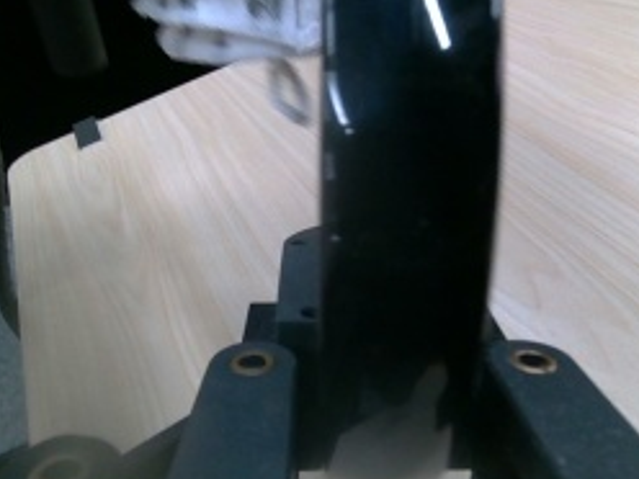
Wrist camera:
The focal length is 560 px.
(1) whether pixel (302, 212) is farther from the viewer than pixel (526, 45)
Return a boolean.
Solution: False
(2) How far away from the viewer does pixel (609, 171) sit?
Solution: 315 millimeters
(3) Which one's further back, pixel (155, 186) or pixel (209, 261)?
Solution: Pixel (155, 186)
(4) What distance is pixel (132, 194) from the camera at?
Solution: 402 millimeters
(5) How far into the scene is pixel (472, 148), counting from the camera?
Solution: 59 millimeters
